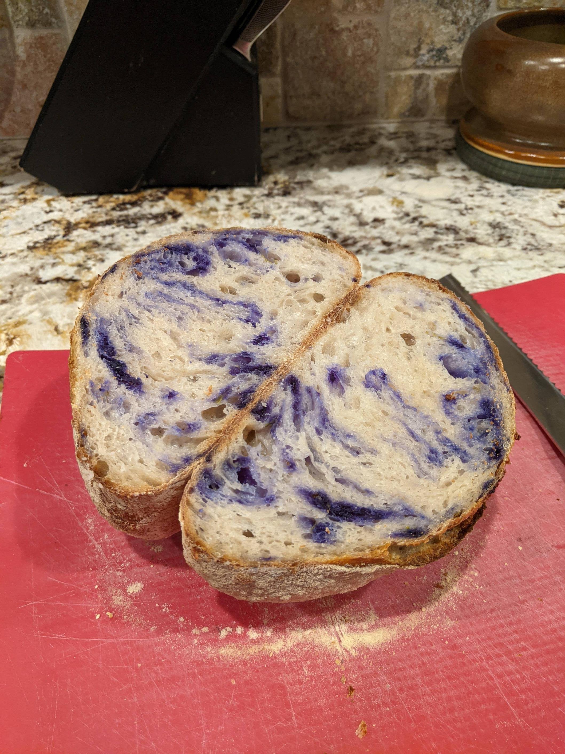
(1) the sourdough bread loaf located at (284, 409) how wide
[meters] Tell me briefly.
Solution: Roughly 0.210 meters.
